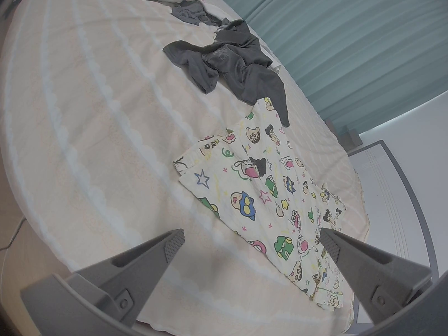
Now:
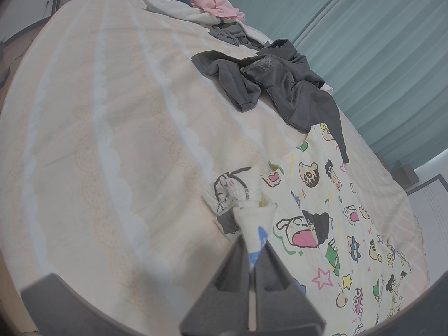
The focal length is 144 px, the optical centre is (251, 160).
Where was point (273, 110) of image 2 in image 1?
[228, 89]
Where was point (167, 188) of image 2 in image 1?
[171, 147]
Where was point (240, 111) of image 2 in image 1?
[205, 93]
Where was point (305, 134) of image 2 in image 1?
[252, 106]
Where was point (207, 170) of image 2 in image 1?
[190, 136]
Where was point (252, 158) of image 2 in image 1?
[215, 126]
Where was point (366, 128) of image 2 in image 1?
[317, 95]
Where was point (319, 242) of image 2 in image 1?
[260, 175]
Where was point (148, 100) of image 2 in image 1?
[143, 93]
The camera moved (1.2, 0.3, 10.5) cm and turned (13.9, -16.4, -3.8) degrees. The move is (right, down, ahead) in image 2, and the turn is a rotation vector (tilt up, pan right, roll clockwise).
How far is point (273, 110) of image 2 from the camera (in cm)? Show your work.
Same point in image 1: (228, 89)
Lens distortion: too large to triangulate
Estimated depth ≈ 25.0 cm
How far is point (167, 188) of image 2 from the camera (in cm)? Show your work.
Same point in image 1: (171, 147)
Lens distortion: too large to triangulate
Estimated depth ≈ 10.1 cm
